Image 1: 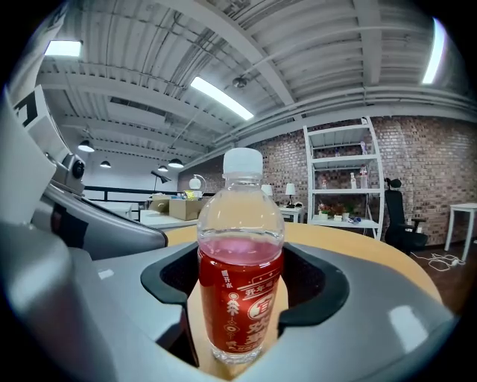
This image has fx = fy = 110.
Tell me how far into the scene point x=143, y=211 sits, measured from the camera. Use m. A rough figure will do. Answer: 0.9m
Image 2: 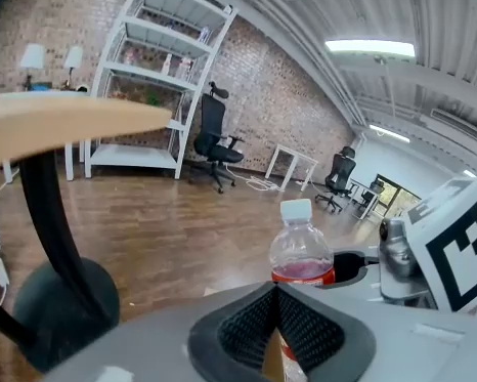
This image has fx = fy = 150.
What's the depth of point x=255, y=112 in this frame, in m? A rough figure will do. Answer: 2.6m
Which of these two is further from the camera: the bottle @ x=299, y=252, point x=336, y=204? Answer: point x=336, y=204
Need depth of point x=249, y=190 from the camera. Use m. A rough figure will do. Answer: 2.3m
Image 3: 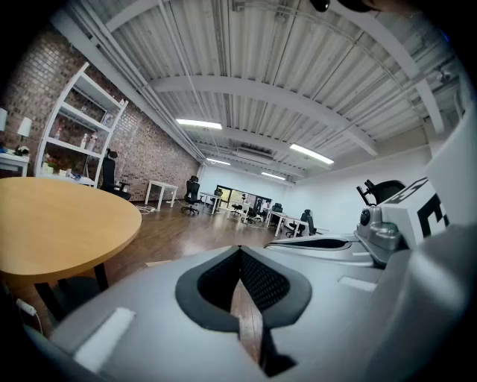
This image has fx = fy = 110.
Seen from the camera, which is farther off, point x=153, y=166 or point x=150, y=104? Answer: point x=153, y=166
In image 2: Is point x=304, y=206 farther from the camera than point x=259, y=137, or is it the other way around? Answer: point x=259, y=137
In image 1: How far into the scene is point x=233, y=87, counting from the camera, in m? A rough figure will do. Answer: 1.7m
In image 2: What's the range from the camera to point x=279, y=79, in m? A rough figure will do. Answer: 2.4m
